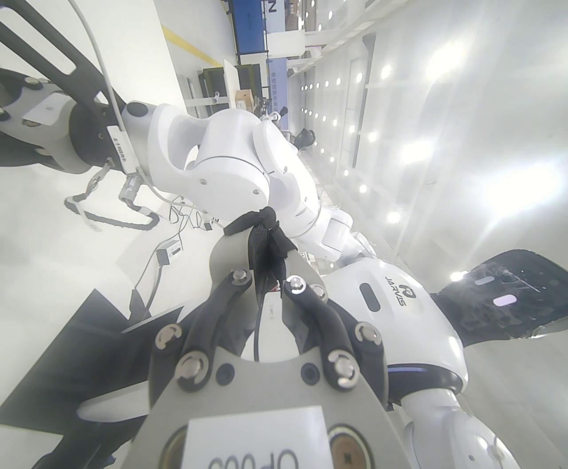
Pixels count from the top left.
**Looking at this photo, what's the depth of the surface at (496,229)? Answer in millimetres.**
2869 mm

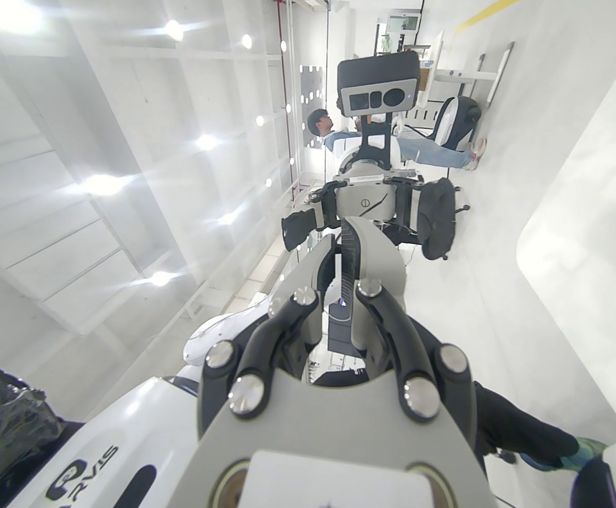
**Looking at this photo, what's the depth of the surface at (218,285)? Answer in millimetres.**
5471 mm

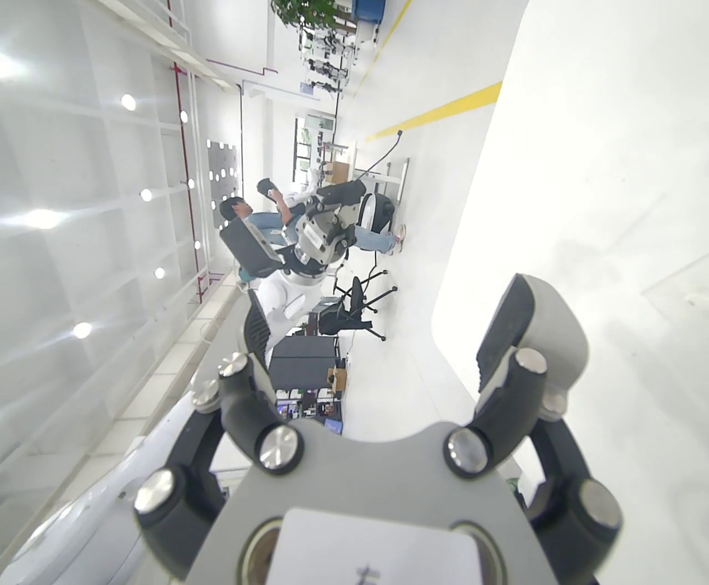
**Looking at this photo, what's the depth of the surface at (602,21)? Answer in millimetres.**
249 mm

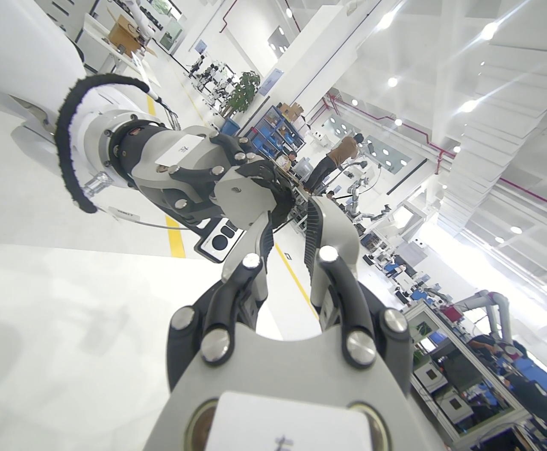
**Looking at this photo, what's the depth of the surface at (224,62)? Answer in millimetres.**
5958 mm

